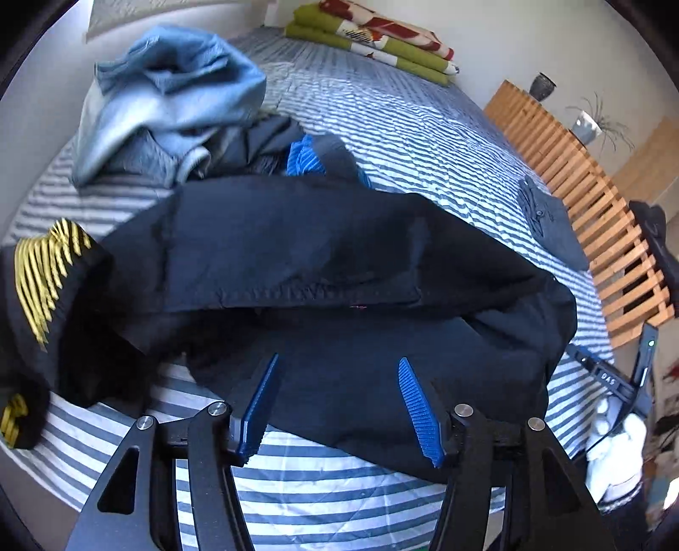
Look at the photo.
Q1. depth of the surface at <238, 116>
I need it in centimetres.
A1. 23.6 cm from the camera.

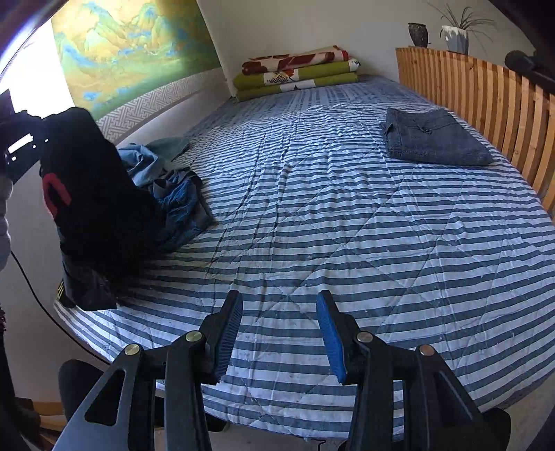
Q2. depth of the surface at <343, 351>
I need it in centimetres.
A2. 6.7 cm from the camera.

